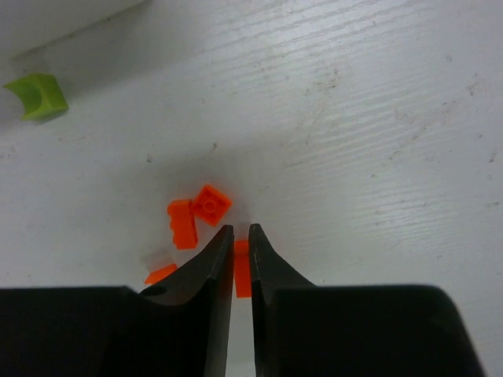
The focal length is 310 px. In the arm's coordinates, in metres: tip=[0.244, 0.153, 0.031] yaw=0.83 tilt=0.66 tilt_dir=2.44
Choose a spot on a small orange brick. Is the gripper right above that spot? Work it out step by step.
Small orange brick: pixel (242, 276)
Going straight down, the gripper lands at: (243, 224)
Gap right in the image ≈ 0.000 m
Gap up in the image ≈ -0.023 m
Image right, in the arm's axes = (cos(yaw), sin(yaw)) = (cos(0.83), sin(0.83)) = (0.675, 0.738)
Image up, in the arm's axes = (-sin(yaw), cos(yaw)) = (-0.738, 0.675)
Move = gap right × image right + gap up × image up = 0.000 × (0.675, 0.738) + (-0.023) × (-0.738, 0.675) = (0.017, -0.016) m
Goal = tip + move = (0.244, 0.153) + (0.017, -0.016) = (0.261, 0.137) m
Distance to move = √(0.017² + (-0.016)²) = 0.023 m
Lined up (within 0.02 m)? 0.023 ≥ 0.02, so no
